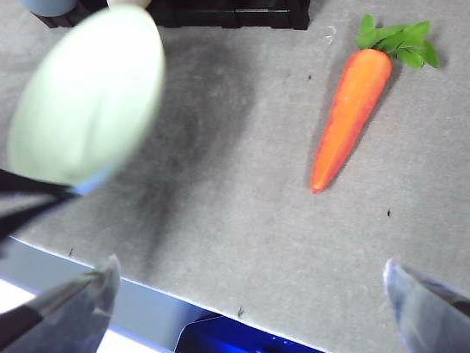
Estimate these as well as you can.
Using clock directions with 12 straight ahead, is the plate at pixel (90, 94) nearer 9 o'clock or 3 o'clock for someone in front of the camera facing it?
3 o'clock

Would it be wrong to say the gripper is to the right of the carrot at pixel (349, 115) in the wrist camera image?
yes

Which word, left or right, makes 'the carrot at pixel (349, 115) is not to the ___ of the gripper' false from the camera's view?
right

